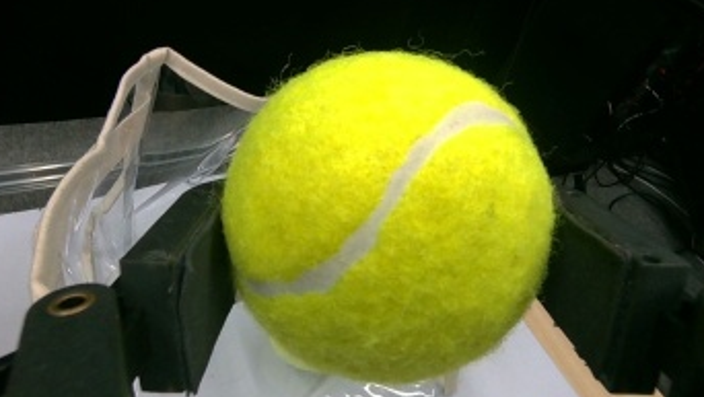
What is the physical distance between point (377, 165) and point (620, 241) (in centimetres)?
4.2

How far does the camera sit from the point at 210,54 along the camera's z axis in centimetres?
123.8

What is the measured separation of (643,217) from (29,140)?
6.478 feet

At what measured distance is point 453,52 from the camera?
4.915 feet

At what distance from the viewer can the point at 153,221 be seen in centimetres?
40.4

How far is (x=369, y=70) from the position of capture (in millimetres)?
74

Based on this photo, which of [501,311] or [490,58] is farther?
[490,58]

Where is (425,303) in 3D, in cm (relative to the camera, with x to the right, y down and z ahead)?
(1.1, 1.6, 7.0)

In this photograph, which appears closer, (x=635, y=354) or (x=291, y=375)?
(x=635, y=354)

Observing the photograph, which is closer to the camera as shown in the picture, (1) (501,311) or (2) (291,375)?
(1) (501,311)

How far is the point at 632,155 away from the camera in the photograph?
1770mm

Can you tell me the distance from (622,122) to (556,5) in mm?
685

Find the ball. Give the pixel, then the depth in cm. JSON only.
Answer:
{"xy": [392, 214], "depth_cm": 6.6}

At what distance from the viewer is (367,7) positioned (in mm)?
1289

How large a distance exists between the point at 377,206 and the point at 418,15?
4.737 feet

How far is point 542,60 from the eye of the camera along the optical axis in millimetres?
1382

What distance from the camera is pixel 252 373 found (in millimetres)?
338

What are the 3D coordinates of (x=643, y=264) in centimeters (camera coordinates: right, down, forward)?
(4.4, 1.0, 6.8)
